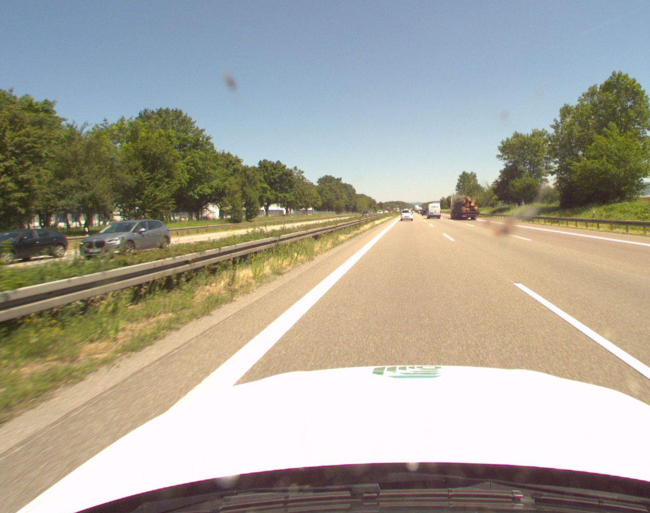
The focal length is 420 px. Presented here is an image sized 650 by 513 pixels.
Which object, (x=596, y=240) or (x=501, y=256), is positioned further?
(x=596, y=240)

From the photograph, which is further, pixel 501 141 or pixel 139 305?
pixel 501 141

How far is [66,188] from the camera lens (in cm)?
3756

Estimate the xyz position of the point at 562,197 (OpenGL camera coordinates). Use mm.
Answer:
(28148, 6721, -45614)

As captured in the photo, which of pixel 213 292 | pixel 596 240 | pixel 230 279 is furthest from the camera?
pixel 596 240

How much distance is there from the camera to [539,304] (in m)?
6.27

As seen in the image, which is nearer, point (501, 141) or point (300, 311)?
point (300, 311)

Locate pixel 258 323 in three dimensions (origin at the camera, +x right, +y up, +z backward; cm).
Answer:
(-84, -87, -622)

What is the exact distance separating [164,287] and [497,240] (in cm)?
1575

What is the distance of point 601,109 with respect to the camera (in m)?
43.5

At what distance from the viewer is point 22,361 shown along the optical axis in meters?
4.74

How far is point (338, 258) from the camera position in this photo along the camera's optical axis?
1389 centimetres

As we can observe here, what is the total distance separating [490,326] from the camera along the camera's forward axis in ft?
17.3

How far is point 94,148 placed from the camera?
38986 mm

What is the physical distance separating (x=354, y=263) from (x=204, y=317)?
240 inches

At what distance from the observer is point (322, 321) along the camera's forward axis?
20.4 feet

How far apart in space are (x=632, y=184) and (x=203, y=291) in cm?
4295

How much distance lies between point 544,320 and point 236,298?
17.2ft

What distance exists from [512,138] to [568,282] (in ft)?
243

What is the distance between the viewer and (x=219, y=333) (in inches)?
230

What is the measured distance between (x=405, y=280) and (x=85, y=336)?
571cm

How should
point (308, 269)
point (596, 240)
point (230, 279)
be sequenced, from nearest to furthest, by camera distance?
1. point (230, 279)
2. point (308, 269)
3. point (596, 240)

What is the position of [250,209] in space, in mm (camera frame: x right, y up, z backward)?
(-11789, 7957, -73169)
